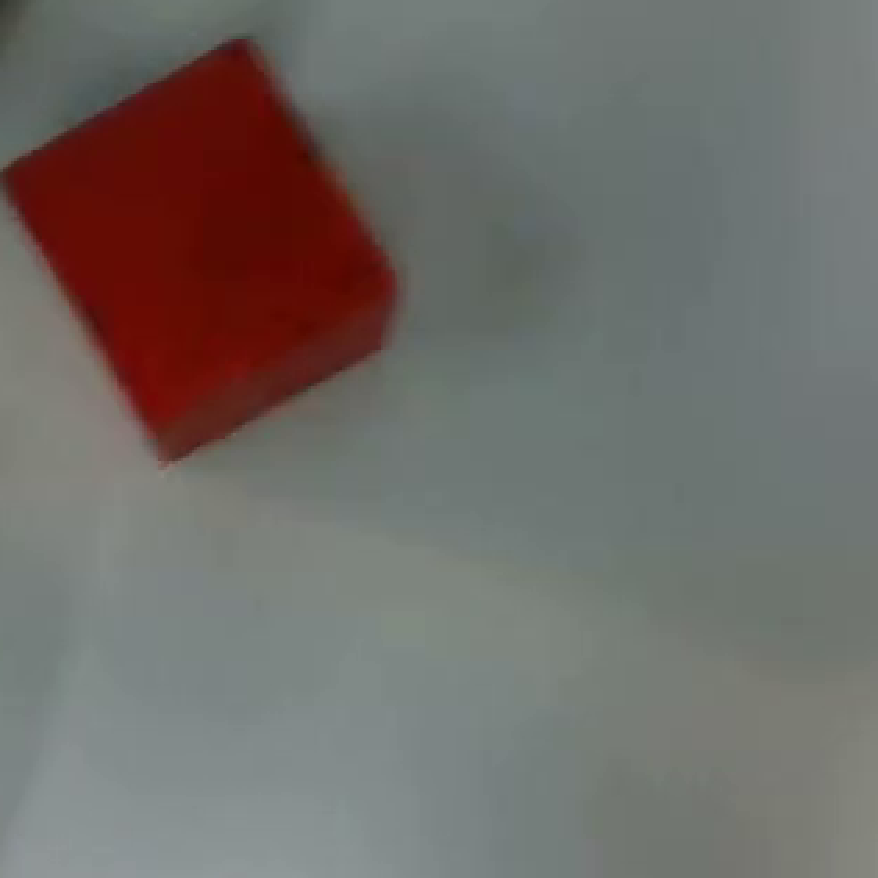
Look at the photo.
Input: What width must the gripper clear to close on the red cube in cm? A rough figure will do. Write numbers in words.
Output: Five centimetres
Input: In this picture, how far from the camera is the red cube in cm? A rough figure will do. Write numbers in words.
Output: Twenty-eight centimetres
